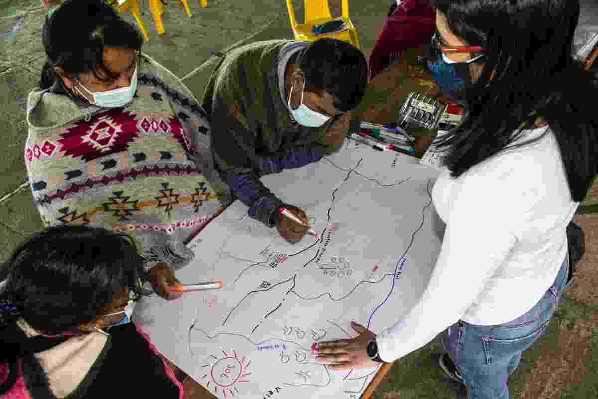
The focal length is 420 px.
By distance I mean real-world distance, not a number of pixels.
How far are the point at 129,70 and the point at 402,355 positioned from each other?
1.27 metres

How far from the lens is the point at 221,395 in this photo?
3.66 ft

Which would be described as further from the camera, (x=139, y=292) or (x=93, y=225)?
(x=93, y=225)

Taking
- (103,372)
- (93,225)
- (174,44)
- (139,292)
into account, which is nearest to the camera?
(103,372)

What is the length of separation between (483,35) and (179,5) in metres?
5.36

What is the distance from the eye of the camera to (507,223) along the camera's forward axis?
30.2 inches

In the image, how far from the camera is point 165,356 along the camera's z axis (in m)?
1.19

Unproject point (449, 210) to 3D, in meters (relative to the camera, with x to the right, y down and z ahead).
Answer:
(0.31, 0.02, 0.85)

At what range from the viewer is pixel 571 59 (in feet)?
2.43

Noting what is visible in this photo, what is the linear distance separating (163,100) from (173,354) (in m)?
0.96

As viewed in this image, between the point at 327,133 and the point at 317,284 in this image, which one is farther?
the point at 327,133

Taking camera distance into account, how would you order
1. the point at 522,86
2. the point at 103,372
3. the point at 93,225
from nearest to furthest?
the point at 522,86 < the point at 103,372 < the point at 93,225

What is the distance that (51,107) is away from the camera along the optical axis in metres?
1.39

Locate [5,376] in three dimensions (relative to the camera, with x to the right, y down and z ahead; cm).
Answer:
(-58, 35, 82)

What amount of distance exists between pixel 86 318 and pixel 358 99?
110 cm

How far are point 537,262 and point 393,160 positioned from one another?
78cm

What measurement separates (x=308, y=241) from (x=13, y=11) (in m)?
5.93

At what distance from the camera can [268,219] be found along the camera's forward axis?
146 centimetres

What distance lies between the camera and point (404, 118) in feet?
6.08

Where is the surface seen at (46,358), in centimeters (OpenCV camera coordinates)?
(-53, 34, 88)

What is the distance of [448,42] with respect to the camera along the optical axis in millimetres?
814

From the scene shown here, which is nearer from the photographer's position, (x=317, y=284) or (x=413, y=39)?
(x=317, y=284)

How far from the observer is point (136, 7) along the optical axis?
14.7 ft
